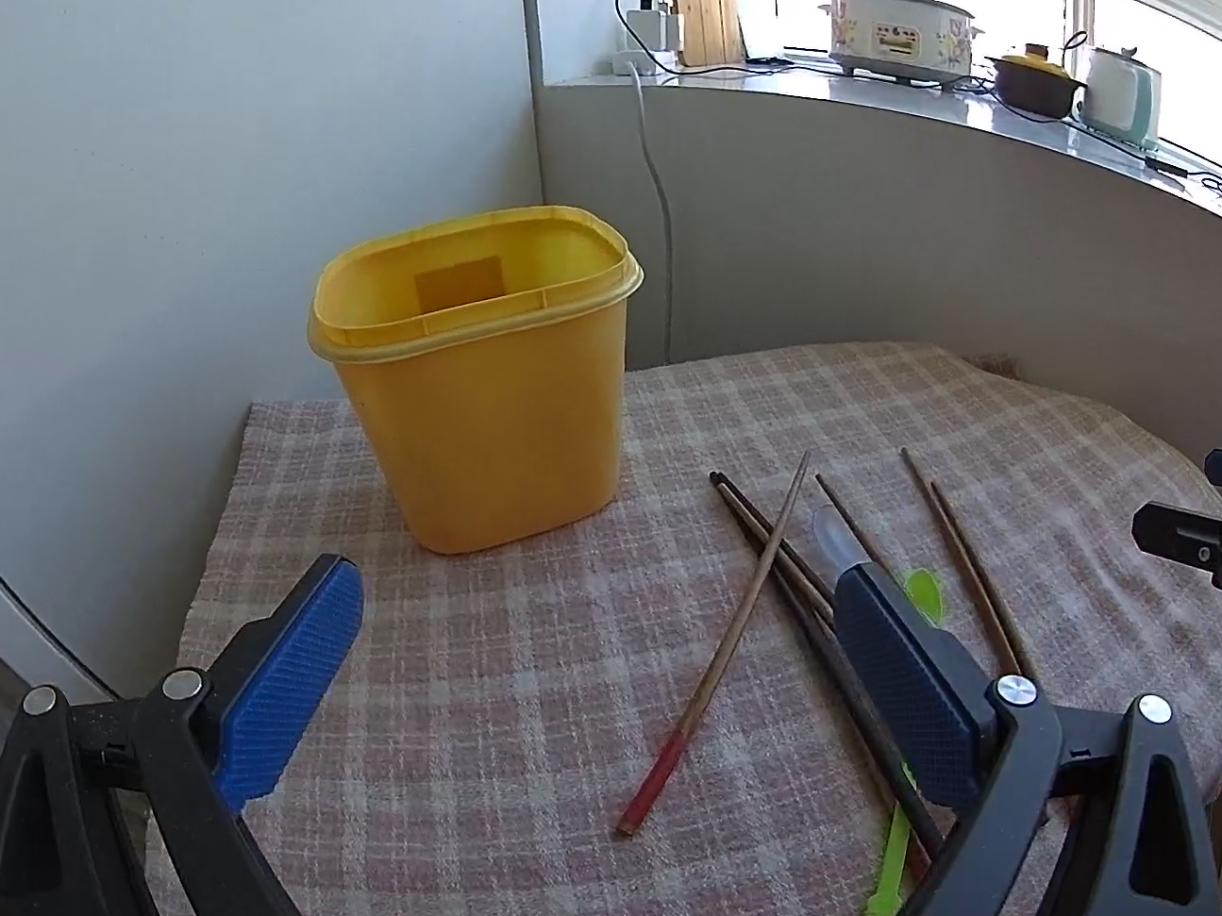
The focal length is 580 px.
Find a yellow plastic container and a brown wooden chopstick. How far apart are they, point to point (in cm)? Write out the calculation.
Yellow plastic container: pixel (472, 339), depth ≈ 21.4 cm
Brown wooden chopstick: pixel (712, 675), depth ≈ 22.8 cm
Offset in the image plane ≈ 17.2 cm
Depth offset = 22.8 - 21.4 = 1.4 cm
Total distance = sqrt(offset in the image plane^2 + depth offset^2) = sqrt(17.2^2 + 1.4^2) = 17.3 cm
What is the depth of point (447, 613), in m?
0.26
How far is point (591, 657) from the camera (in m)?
0.24
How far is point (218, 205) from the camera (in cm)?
32.0
